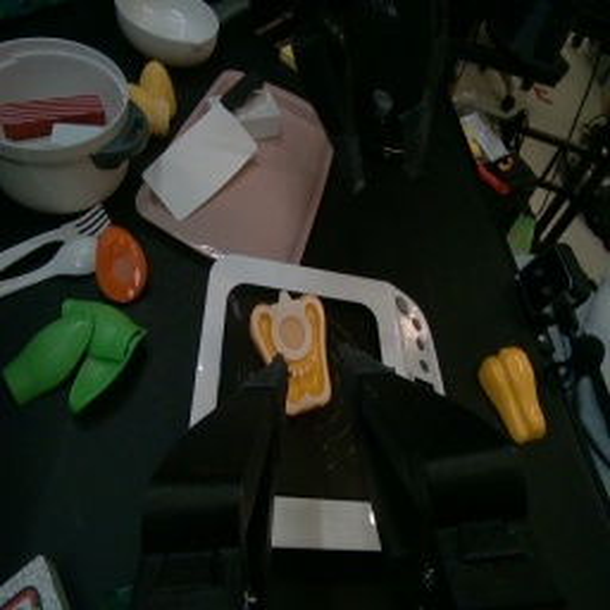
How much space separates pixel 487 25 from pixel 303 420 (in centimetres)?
71.2

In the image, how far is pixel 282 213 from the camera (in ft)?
1.14

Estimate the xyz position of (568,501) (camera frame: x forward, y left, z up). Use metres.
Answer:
(0.284, -0.201, -0.112)

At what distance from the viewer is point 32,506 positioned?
0.20m

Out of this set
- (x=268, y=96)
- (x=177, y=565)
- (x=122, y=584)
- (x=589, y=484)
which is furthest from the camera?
(x=268, y=96)

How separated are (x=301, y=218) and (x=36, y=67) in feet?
0.78

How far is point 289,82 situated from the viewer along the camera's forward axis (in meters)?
0.46

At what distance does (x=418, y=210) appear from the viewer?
0.40 m

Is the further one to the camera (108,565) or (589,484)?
(589,484)

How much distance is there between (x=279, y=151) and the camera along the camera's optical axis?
1.269 feet

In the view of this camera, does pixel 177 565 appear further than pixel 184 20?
No

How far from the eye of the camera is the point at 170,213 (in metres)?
0.31

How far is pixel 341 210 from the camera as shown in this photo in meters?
0.37

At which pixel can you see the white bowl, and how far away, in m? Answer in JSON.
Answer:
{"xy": [167, 25], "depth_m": 0.430}

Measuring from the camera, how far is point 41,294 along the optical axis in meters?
0.26

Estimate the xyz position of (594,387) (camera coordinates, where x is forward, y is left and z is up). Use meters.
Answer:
(0.356, -0.278, -0.057)

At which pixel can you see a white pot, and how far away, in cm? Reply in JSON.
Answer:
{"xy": [53, 148], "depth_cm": 24.9}

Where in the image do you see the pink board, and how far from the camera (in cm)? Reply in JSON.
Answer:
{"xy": [239, 203], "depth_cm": 33.8}

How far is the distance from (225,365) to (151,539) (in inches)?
6.24

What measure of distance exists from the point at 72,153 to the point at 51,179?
0.92 inches
